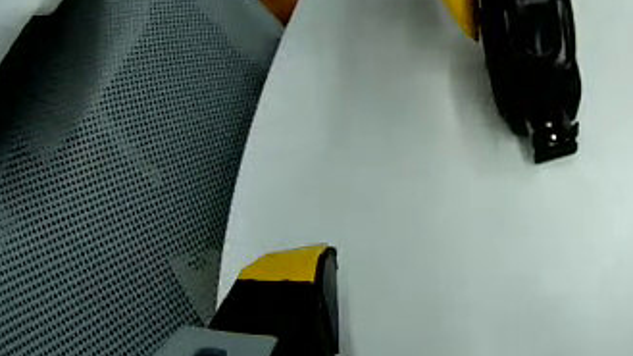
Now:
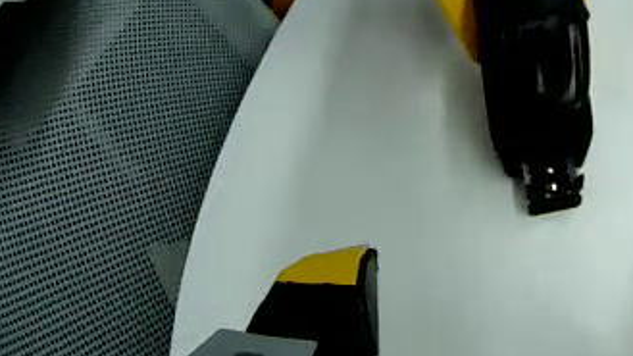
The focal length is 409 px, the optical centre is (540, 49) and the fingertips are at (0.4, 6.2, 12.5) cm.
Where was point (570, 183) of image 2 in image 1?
[567, 132]
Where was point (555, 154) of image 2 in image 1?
[552, 108]
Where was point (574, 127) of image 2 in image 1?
[566, 81]
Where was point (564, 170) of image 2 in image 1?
[561, 122]
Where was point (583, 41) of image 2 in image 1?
[569, 13]
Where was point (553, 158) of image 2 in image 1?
[550, 113]
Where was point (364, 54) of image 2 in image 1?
[368, 48]
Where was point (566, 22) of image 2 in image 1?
out of view
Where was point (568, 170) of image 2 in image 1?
[564, 121]
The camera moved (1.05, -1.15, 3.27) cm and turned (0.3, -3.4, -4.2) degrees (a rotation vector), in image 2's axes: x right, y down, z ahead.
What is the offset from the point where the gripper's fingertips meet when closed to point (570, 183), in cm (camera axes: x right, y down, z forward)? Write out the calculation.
Same point in image 1: (567, 132)
Lens distortion: too large to triangulate
Depth by eye ≈ 17.1 cm
Right of the camera ≈ 1.3 cm
Down from the camera ≈ 5.8 cm
Offset = (right, down, depth) - fingertips = (1.3, 5.8, 17.1) - (0.4, 6.2, 12.5) = (0.9, -0.4, 4.6) cm
If I closed now, would that point be between the fingertips? no
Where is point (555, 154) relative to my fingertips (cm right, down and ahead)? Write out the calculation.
Same point in image 1: (552, 108)
Lens distortion: small
With the camera's turn undone = (552, 108) rotated by (-0.3, 3.4, 4.2) degrees = (572, 112)
Shift in y = 112 - 154 = -42 px
Pixels from centre = 112 - 49 = 63 px
Depth = (focal length × move down - pixels from centre × move ahead) / shift = (409 × (-1.15) - 63 × 3.27) / (-42) = (-470.35 - 206.01) / (-42) = -676.36 / (-42) = 16.1 cm
Right of the camera = (x - centre x) × depth / focal length = (555 - 540) × 16.1 / 409 = 0.6 cm
Down from the camera = (y - centre y) × depth / focal length = (154 - 49) × 16.1 / 409 = 4.1 cm
Offset = (right, down, depth) - fingertips = (0.6, 4.1, 16.1) - (0.4, 6.2, 12.5) = (0.2, -2.1, 3.6) cm
If I closed now, would that point be between the fingertips? no
